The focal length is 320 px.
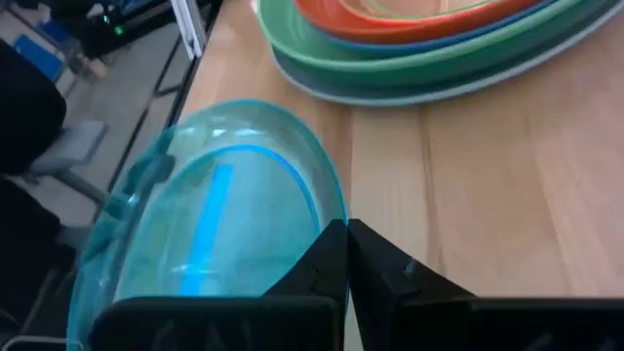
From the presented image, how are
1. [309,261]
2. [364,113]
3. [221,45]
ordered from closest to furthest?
[309,261]
[364,113]
[221,45]

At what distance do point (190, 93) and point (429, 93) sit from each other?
9.46 inches

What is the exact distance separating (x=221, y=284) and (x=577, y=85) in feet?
0.657

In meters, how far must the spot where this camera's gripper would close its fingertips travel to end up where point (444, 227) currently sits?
0.066

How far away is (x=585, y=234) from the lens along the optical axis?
0.410ft

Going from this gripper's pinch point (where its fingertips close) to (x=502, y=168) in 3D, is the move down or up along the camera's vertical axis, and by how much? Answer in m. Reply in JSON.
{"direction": "up", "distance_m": 0.023}

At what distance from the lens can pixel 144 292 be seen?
162 millimetres

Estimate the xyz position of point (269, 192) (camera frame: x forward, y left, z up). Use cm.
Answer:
(17.4, 2.4, -0.9)

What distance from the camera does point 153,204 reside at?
184 mm

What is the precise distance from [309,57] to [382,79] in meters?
0.046

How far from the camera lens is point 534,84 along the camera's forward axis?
16.3 cm

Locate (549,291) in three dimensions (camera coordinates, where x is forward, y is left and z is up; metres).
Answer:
(0.122, -0.092, -0.044)

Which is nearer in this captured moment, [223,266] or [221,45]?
[223,266]

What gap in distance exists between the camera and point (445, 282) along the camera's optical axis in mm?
64

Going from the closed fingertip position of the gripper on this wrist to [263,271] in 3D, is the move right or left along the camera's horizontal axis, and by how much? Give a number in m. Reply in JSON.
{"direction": "left", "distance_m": 0.035}

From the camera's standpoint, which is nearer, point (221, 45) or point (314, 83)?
point (314, 83)

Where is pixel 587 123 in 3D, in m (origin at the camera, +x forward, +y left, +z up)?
(0.143, -0.125, 0.024)

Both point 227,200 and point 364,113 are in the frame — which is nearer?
point 227,200

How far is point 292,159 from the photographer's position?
7.01 inches

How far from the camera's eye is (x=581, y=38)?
16.2cm

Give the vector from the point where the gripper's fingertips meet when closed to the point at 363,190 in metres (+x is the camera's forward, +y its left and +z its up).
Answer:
(0.070, -0.018, 0.011)

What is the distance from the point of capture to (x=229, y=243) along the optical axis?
0.167m

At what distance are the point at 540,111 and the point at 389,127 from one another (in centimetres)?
7.6

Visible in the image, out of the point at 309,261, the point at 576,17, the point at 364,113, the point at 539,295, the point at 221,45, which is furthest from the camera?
the point at 221,45

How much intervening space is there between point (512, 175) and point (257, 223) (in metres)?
0.127

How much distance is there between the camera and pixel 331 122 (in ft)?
0.703
